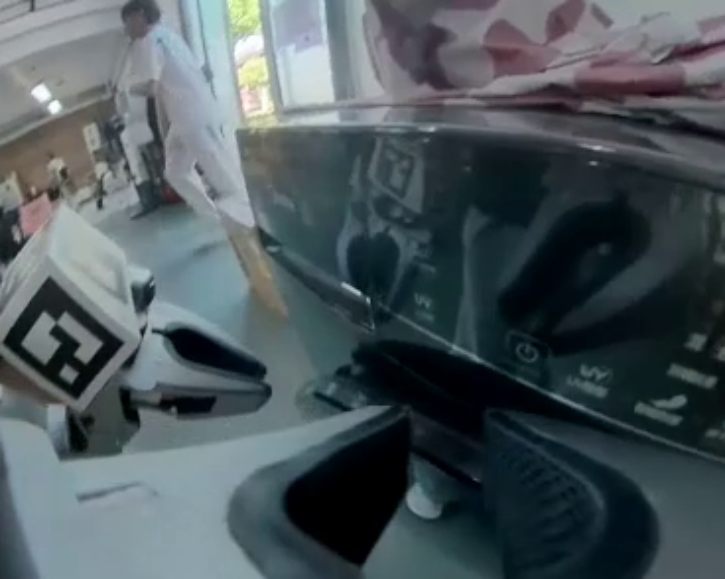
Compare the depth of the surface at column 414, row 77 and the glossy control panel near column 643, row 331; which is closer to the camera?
glossy control panel near column 643, row 331
